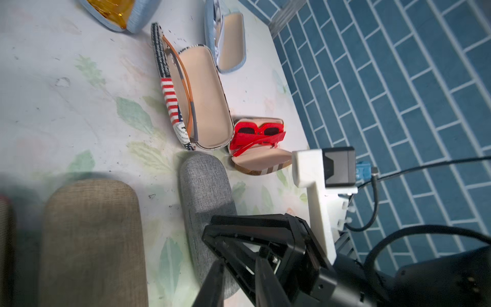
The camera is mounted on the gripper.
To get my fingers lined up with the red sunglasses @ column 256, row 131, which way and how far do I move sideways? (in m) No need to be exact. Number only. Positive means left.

-0.03

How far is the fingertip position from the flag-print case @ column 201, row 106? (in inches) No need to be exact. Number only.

8

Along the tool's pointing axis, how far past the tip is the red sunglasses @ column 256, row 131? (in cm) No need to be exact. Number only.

23

